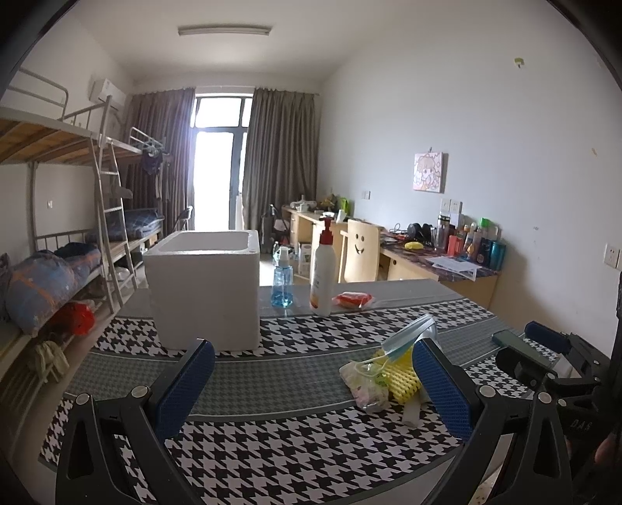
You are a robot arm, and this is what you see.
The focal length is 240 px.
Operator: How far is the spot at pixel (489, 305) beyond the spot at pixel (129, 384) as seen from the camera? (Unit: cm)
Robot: 80 centimeters.
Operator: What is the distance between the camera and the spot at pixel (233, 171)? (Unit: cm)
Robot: 333 centimeters.
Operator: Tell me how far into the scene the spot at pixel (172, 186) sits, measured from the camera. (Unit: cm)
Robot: 288 centimeters.
